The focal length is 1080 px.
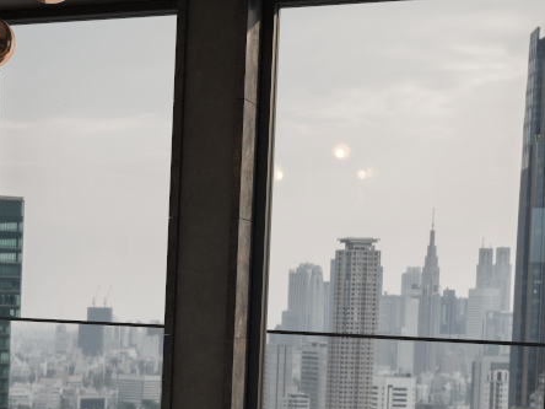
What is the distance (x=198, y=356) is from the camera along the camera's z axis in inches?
215

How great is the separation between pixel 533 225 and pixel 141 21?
2.36 m

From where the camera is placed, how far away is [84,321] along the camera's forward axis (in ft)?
19.6

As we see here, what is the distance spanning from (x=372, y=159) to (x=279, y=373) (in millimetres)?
1197

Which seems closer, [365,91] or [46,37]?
[365,91]

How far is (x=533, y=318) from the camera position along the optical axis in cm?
530

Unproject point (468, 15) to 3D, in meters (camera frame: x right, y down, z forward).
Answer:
(0.95, -0.91, 5.55)

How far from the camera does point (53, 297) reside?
603 centimetres

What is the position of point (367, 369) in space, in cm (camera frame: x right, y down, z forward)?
(48, 83, 549)

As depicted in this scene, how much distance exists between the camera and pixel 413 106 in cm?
557

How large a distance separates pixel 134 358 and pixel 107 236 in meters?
0.69

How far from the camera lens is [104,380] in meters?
5.89

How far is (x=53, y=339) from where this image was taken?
6004 millimetres

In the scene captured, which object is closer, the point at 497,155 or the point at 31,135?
the point at 497,155

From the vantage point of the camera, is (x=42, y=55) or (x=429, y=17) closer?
(x=429, y=17)

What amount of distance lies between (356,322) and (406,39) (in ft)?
4.70

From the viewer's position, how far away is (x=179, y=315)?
5.52 meters

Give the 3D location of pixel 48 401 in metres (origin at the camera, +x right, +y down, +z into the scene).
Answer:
(-1.26, 1.10, 5.98)

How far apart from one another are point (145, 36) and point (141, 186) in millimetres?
818

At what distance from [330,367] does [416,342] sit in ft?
1.49

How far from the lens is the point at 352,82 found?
18.6ft
